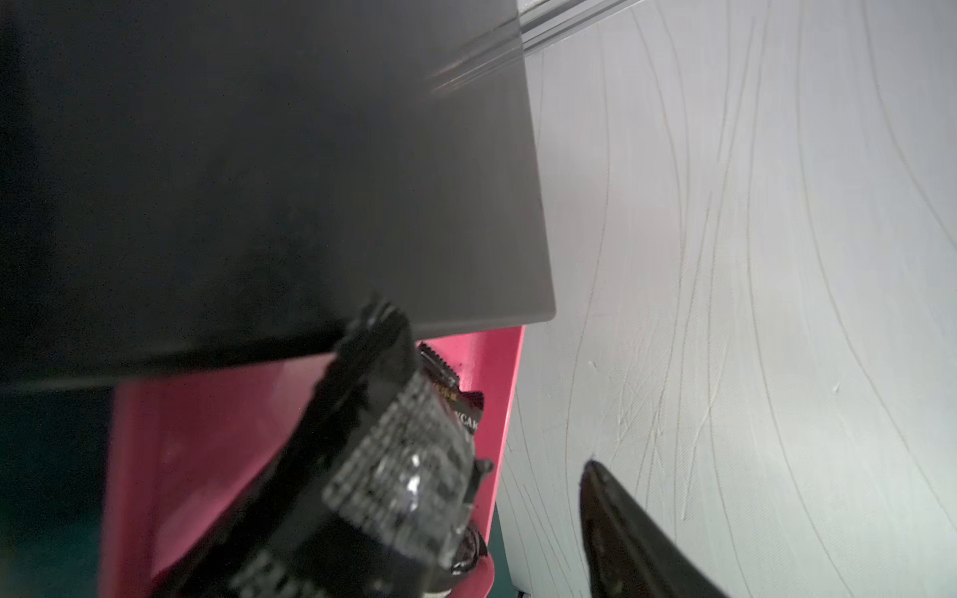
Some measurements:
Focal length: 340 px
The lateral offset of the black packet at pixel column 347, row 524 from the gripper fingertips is 1.7 cm to the left.
